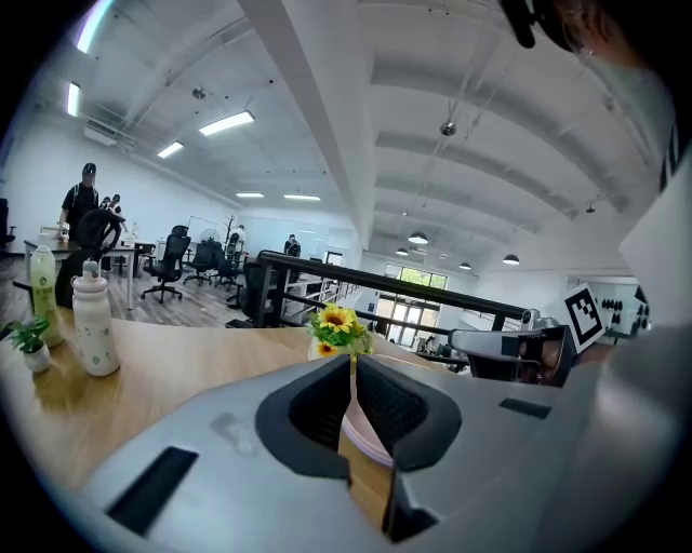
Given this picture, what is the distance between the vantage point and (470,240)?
17.753 feet

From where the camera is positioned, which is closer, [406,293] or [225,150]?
[406,293]

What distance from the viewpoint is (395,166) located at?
3505mm

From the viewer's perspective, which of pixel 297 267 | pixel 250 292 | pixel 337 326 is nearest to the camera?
pixel 337 326

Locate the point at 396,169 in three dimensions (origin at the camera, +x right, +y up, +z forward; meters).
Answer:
(1.195, 2.691, 3.593)

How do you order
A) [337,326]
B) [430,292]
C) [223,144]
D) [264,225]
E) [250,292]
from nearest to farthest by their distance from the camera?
[337,326], [430,292], [250,292], [223,144], [264,225]

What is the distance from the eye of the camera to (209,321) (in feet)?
5.48

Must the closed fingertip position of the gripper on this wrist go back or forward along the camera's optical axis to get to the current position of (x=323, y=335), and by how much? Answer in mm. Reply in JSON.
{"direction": "forward", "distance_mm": 250}

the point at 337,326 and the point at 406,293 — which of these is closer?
the point at 337,326

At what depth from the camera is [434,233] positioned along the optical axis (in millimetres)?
5691

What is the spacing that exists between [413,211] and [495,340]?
19.245 ft

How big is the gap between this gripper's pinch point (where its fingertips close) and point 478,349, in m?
0.13

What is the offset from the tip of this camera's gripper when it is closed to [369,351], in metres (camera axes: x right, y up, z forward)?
(0.046, -0.145, 0.294)

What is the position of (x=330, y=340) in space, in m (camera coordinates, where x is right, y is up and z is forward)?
(-0.041, -0.145, 0.347)

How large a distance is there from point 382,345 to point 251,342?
18.34 inches

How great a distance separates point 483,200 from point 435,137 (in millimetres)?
2661

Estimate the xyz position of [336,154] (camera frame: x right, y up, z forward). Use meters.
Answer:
(-0.122, 1.254, 1.463)

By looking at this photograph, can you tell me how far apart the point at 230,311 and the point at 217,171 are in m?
5.01

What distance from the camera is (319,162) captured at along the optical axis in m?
3.73

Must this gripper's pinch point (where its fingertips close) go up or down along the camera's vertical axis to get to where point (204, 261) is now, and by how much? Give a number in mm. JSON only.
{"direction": "up", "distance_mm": 368}

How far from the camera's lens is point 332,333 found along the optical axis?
34.7cm

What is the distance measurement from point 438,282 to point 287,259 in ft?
21.47

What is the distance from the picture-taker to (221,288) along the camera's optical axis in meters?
2.99

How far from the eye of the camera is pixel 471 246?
218.06 inches

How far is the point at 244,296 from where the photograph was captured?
1471mm

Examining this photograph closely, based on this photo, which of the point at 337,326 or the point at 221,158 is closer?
the point at 337,326

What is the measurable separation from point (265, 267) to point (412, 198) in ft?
15.78
